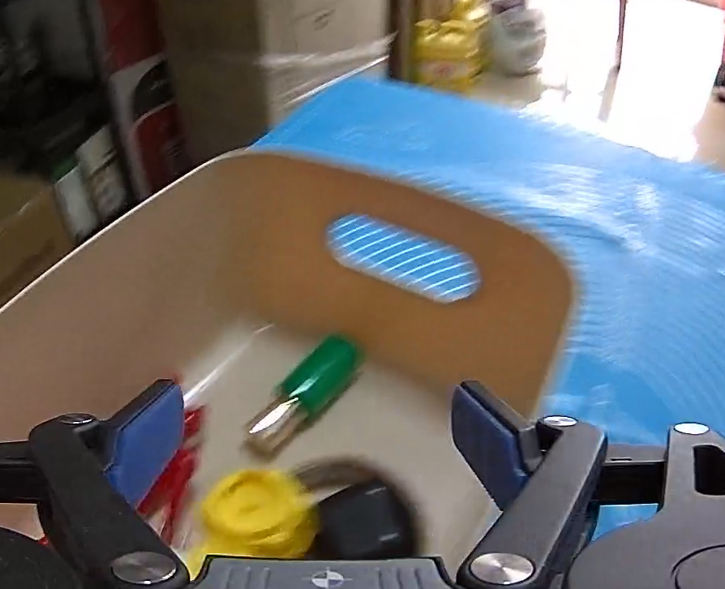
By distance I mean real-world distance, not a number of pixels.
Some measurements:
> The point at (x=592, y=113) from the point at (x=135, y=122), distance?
48.4 inches.
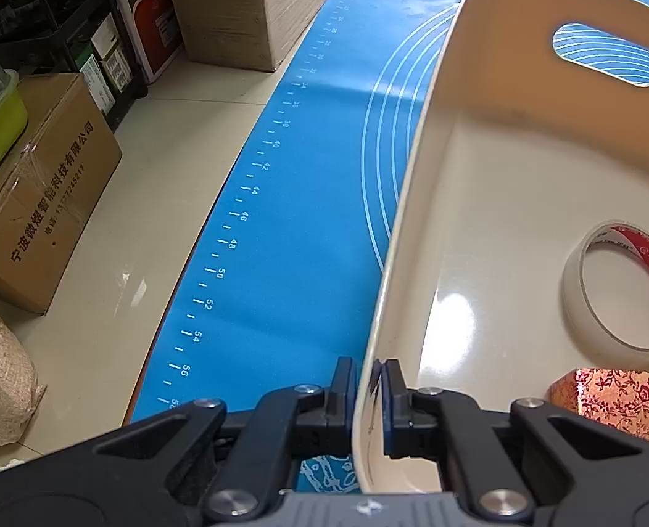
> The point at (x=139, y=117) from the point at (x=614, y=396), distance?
42.7 inches.
